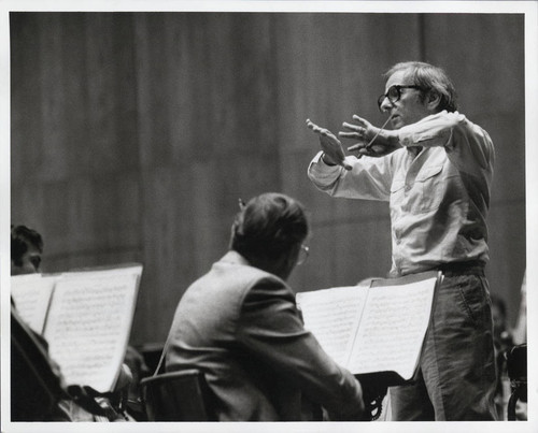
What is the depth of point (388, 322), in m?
6.301
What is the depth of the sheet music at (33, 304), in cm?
685.9
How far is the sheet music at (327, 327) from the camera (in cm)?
647.3
